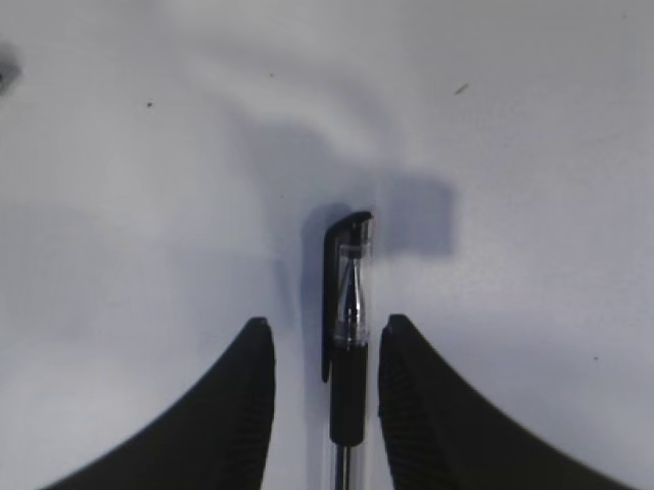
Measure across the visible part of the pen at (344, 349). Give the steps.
Actual size ≈ 1.3 cm
Edges: (323, 349), (367, 351)
Size in the image = √((367 - 323)² + (351 - 349)²) = 44 px
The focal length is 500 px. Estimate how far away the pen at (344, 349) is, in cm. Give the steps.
Depth = focal length · actual size / size in the image = 500 · 1.3 / 44 = 14.8 cm
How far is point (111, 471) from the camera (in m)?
0.063
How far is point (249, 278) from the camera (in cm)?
14.7
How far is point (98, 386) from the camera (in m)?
0.153
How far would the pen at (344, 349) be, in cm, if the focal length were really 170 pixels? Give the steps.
Depth = focal length · actual size / size in the image = 170 · 1.3 / 44 = 5.0 cm
